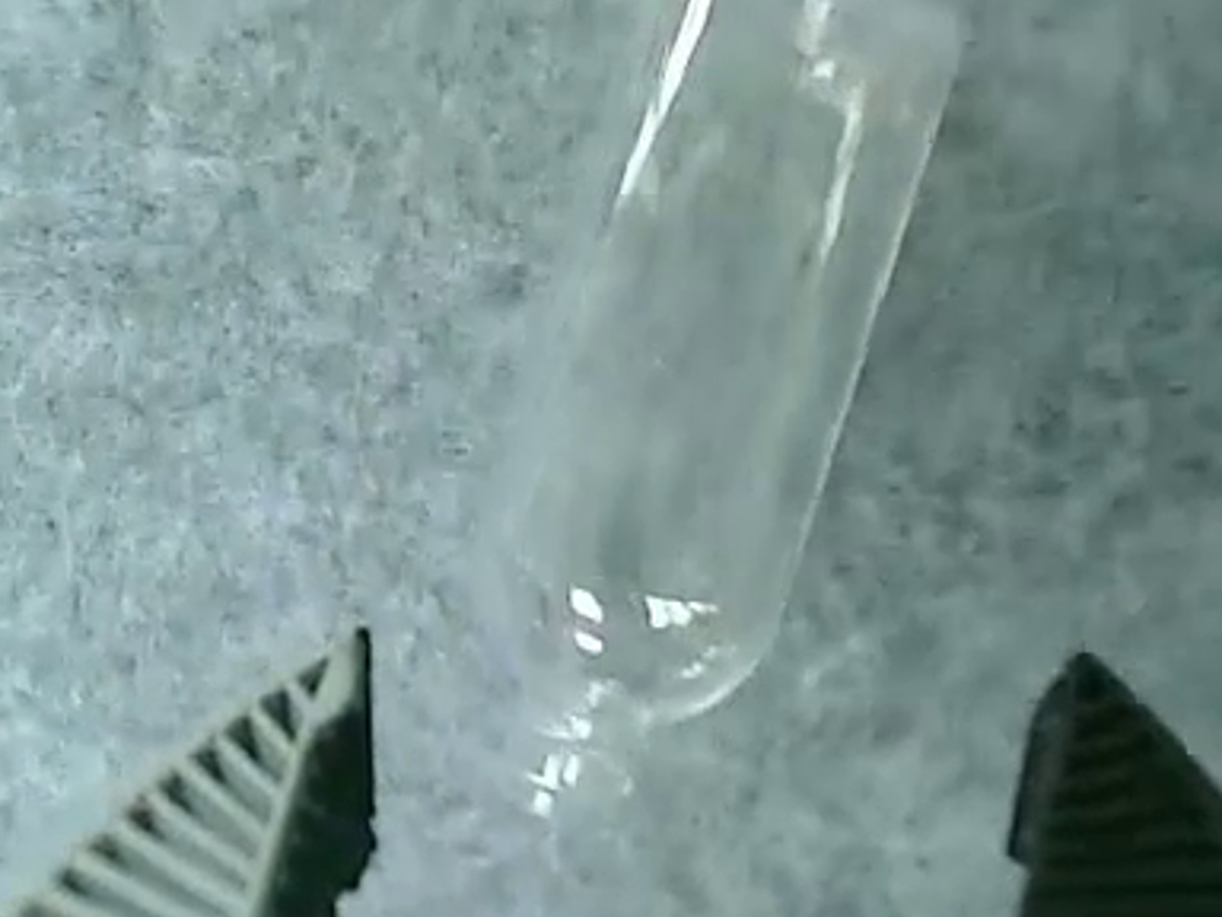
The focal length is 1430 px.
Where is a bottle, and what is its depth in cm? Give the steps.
Location: (704, 335)
Edge pixels: (537, 338), (837, 434)
Span in pixels = √((837 - 537)² + (434 - 338)²) = 315 px
Physical span ≈ 4.9 cm
Distance from the camera = focal length × physical span / span in pixels = 1430 × 4.9 / 315 = 22.2 cm
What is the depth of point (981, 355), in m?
0.212
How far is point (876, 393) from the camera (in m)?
0.215
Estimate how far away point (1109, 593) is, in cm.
20.7
